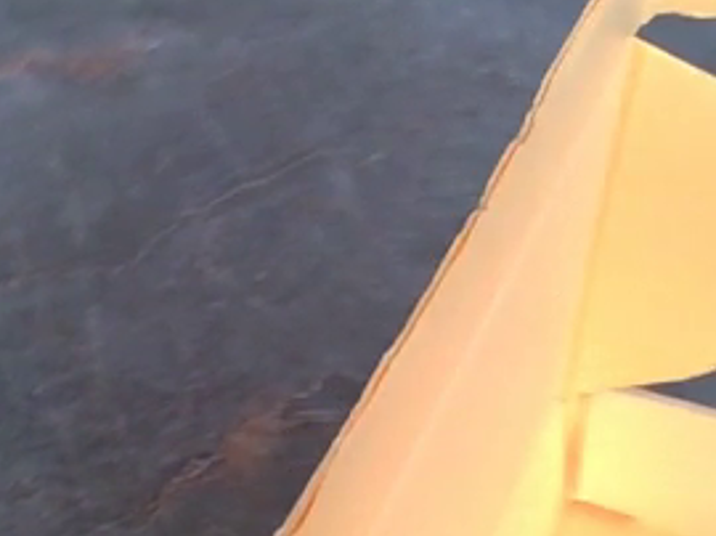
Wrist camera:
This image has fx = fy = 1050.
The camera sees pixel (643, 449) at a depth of 0.254 metres.
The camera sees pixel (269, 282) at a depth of 0.260 metres.
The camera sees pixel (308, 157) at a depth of 0.283 metres.
